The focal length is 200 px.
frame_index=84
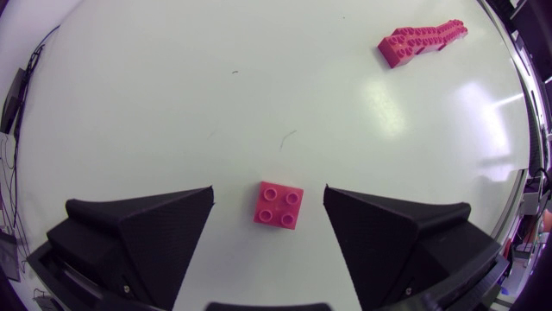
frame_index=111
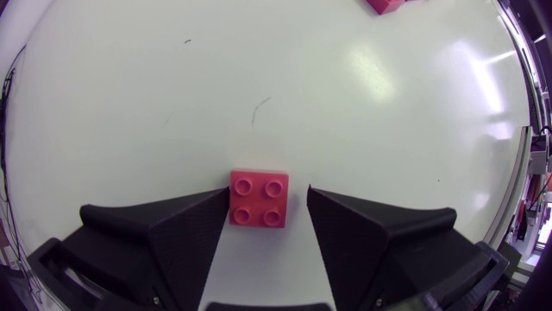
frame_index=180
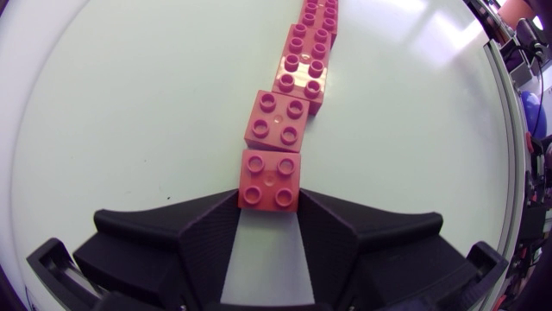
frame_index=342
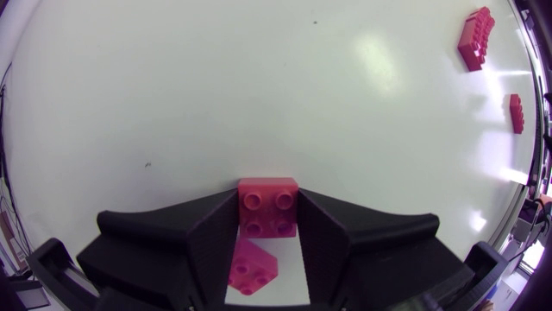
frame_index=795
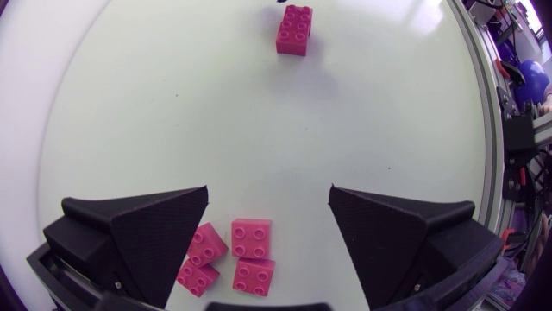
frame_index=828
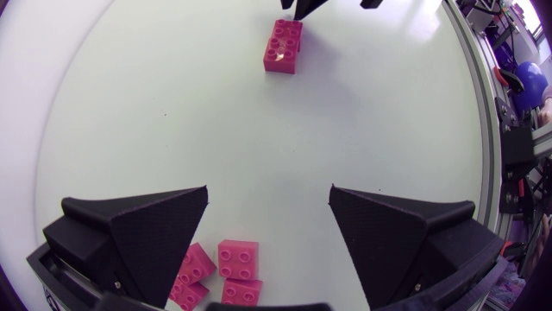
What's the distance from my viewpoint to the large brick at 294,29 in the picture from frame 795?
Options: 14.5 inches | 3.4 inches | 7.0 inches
7.0 inches
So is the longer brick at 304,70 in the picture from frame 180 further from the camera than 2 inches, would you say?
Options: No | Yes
Yes
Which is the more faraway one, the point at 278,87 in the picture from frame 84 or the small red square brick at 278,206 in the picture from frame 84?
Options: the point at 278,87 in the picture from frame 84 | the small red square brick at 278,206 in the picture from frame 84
the point at 278,87 in the picture from frame 84
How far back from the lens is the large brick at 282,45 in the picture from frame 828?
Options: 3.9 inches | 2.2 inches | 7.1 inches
7.1 inches
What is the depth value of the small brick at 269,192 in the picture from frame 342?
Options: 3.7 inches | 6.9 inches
3.7 inches
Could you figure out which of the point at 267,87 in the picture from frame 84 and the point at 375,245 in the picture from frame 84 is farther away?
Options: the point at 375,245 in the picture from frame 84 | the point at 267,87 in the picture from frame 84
the point at 267,87 in the picture from frame 84
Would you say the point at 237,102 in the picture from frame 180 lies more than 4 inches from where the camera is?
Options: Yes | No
Yes
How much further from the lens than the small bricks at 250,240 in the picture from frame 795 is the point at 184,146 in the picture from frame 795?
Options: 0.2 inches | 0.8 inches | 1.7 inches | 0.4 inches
1.7 inches
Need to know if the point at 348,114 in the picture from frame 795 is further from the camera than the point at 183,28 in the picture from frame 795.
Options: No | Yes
No
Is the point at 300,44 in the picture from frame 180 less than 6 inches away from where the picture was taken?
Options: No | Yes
Yes
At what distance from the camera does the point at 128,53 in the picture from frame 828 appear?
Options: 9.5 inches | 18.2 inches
9.5 inches
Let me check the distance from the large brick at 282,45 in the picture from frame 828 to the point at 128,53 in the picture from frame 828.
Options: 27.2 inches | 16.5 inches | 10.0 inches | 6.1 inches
10.0 inches
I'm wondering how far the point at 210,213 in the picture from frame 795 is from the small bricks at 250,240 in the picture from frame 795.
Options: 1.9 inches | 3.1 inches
1.9 inches
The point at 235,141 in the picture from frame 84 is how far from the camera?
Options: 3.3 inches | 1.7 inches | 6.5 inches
6.5 inches
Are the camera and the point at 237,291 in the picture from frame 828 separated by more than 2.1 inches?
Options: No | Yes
Yes
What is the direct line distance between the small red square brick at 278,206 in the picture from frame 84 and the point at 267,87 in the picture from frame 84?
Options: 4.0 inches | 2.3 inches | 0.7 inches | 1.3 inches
4.0 inches
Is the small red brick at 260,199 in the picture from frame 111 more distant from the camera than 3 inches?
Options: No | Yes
Yes
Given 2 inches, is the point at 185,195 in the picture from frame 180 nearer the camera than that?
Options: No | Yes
No
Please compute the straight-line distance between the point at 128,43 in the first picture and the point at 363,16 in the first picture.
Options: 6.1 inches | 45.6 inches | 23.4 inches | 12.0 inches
12.0 inches
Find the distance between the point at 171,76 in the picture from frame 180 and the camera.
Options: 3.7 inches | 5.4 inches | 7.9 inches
5.4 inches
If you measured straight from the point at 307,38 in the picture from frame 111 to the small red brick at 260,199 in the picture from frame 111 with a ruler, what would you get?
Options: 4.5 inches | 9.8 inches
4.5 inches
